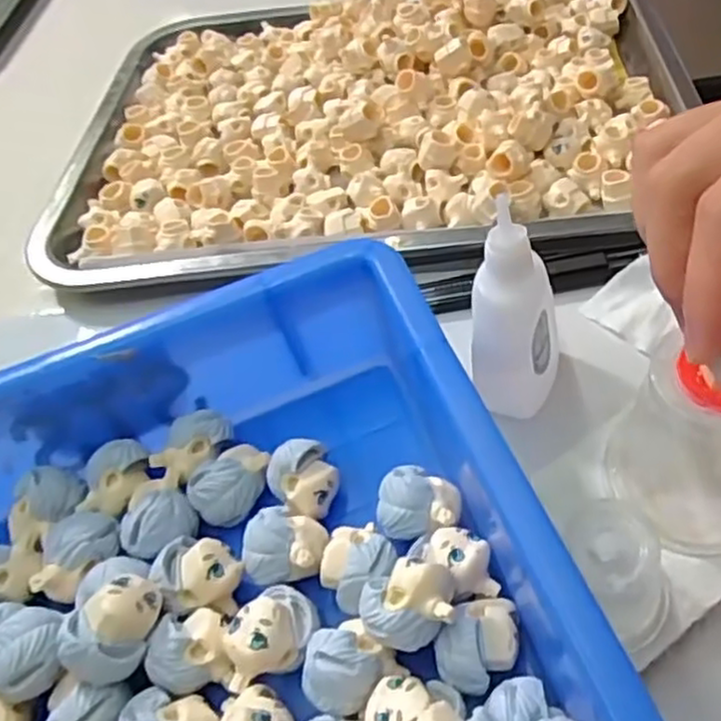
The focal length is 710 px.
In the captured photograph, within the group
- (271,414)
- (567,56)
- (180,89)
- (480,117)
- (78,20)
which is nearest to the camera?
(271,414)

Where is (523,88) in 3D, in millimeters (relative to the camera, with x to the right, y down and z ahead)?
(86, -143, 353)

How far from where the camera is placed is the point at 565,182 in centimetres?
33.5

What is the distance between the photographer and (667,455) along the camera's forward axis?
0.245m

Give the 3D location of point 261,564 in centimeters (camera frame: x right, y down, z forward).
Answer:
(-3.0, 6.4, 24.5)

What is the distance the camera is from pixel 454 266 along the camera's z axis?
0.336 m

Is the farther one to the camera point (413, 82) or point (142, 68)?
point (142, 68)

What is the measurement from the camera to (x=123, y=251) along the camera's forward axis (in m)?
0.361

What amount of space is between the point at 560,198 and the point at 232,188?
0.174 meters

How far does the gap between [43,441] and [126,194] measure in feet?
0.532

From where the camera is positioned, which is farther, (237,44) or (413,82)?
(237,44)

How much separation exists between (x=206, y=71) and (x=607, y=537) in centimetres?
38.8

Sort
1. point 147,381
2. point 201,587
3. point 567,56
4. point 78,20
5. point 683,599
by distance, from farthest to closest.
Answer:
point 78,20 → point 567,56 → point 147,381 → point 201,587 → point 683,599

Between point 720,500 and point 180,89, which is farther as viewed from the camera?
point 180,89

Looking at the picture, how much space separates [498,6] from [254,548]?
0.354m

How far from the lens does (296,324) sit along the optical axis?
28.2cm

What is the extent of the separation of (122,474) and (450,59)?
0.910 ft

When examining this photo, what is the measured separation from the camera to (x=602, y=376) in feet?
0.939

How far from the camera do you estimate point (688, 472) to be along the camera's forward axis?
0.240 m

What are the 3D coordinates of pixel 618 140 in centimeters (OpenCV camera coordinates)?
(13.3, -11.3, 34.1)

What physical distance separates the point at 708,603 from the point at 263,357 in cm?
17.8

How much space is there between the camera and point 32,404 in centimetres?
26.8

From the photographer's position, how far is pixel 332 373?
304mm
